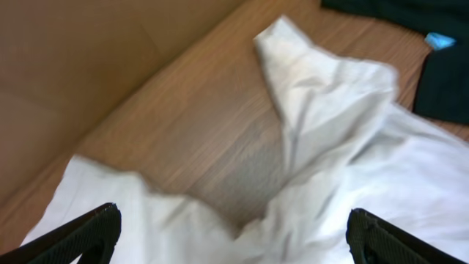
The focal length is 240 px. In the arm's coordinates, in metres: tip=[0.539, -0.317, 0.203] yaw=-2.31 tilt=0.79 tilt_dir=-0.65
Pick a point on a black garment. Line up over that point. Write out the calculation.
Black garment: at (427, 15)
Going straight down, the gripper lands at: (248, 215)
Gap right in the picture ≈ 0.251 m
Gap up in the picture ≈ 0.262 m
Picture right, in the arm's axes = (cos(yaw), sin(yaw)) = (cos(-2.31), sin(-2.31)) = (-0.674, -0.739)
Picture up, in the arm's axes = (-sin(yaw), cos(yaw)) = (0.739, -0.674)
Move = gap right × picture right + gap up × picture up = 0.251 × (-0.674, -0.739) + 0.262 × (0.739, -0.674) = (0.024, -0.362) m
Goal = tip + move = (0.539, -0.317) + (0.024, -0.362) = (0.563, -0.679) m
Length of the move = √(0.024² + (-0.362)²) = 0.363 m
Lined up before moving (within 0.02 m)? 0.363 ≥ 0.02, so no
